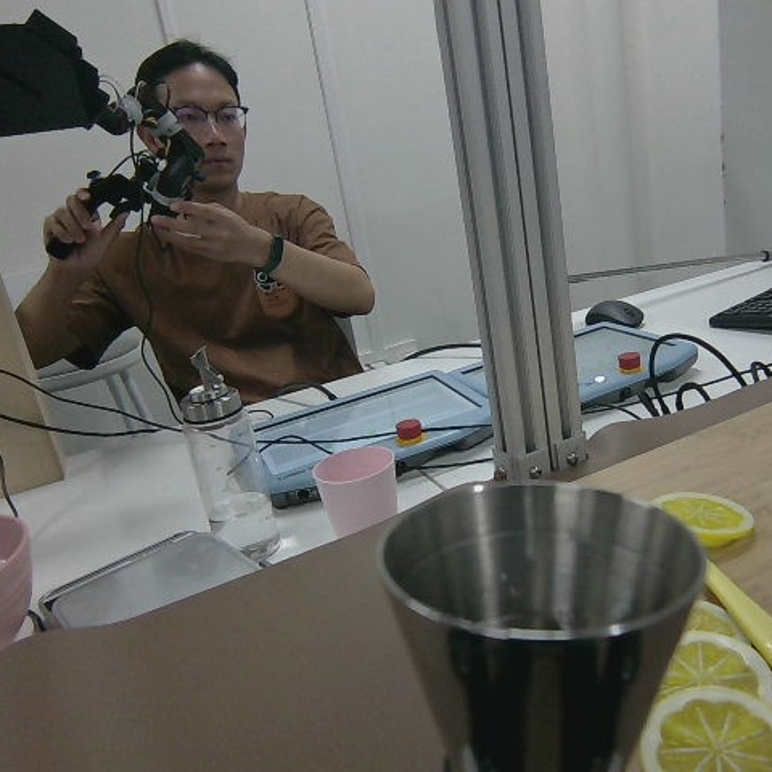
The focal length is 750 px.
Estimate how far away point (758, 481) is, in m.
0.476
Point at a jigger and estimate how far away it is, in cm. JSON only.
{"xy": [544, 595], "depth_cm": 18.7}
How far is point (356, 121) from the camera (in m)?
2.398
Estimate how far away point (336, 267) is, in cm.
131.9
